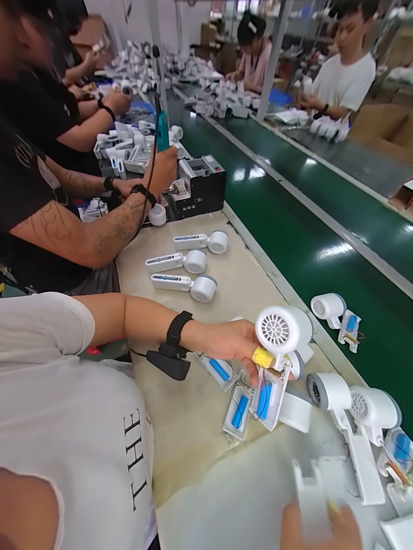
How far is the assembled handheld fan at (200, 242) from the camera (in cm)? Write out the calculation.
Endpoints: (173, 242), (228, 242)
Real size ≈ 17.0 cm
Size in the image = 228 - 173 = 55 px
Focal length ≈ 180 px
Depth = focal length · real size / size in the image = 180 · 17.0 / 55 = 55.6 cm
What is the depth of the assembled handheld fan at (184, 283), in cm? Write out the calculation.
Endpoints: (152, 274), (214, 294)
Real size ≈ 17.5 cm
Size in the image = √((214 - 152)² + (294 - 274)²) = 65 px
Depth = focal length · real size / size in the image = 180 · 17.5 / 65 = 48.5 cm
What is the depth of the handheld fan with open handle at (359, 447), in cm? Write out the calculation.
Endpoints: (320, 373), (383, 503)
Real size ≈ 25.1 cm
Size in the image = √((383 - 320)² + (503 - 373)²) = 144 px
Depth = focal length · real size / size in the image = 180 · 25.1 / 144 = 31.4 cm
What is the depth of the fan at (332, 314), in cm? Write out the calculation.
Endpoints: (311, 299), (357, 351)
Real size ≈ 17.2 cm
Size in the image = √((357 - 311)² + (351 - 299)²) = 69 px
Depth = focal length · real size / size in the image = 180 · 17.2 / 69 = 44.9 cm
